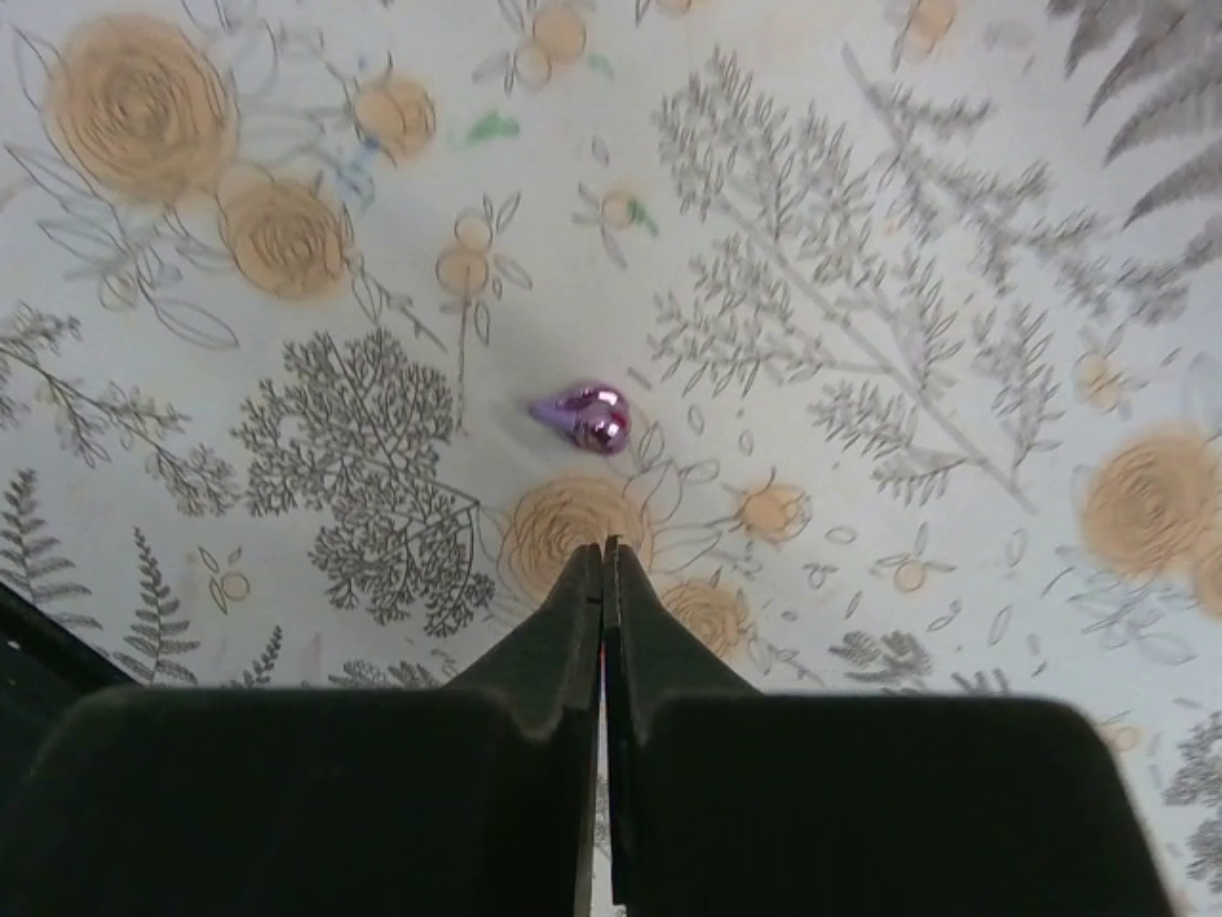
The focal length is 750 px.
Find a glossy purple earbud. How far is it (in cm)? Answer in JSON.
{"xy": [592, 415], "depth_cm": 19.2}
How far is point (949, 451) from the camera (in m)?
0.212
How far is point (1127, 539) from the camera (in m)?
0.224
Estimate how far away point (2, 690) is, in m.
0.197
